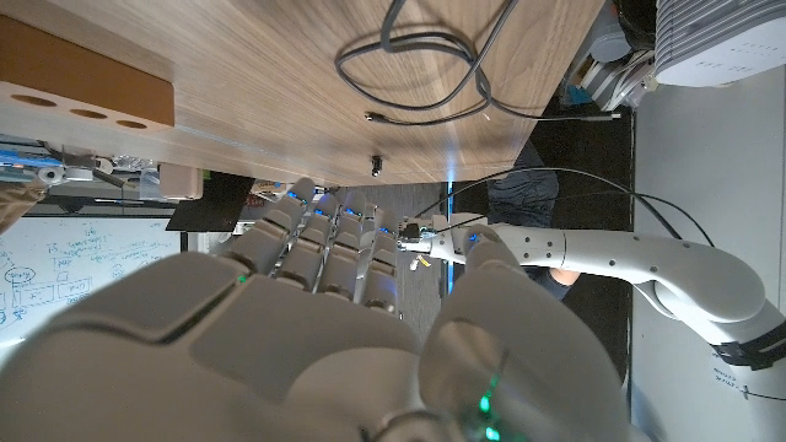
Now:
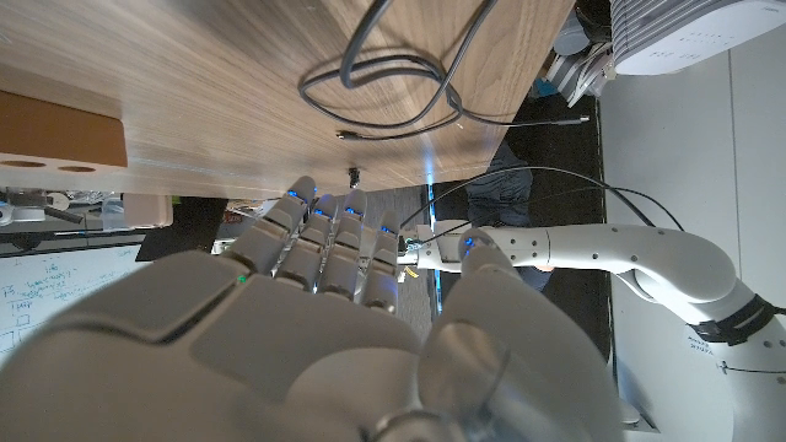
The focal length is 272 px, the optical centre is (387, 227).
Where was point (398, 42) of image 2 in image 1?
[434, 18]
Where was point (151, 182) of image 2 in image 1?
[188, 152]
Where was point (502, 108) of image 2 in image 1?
[531, 100]
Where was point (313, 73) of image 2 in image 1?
[351, 46]
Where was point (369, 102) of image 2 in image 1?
[399, 83]
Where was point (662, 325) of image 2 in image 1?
[685, 354]
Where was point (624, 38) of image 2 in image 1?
[668, 46]
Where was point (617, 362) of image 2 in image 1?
[632, 386]
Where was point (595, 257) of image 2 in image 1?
[612, 263]
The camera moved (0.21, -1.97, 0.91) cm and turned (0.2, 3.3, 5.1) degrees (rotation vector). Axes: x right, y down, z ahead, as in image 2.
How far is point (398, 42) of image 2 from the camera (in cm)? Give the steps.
Same point in image 1: (434, 18)
Lens distortion: small, but non-square pixels can throw off triangulation
Depth ≈ 16.7 cm
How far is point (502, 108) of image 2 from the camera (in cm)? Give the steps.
Same point in image 1: (531, 100)
Lens distortion: small, but non-square pixels can throw off triangulation
Depth ≈ 30.0 cm
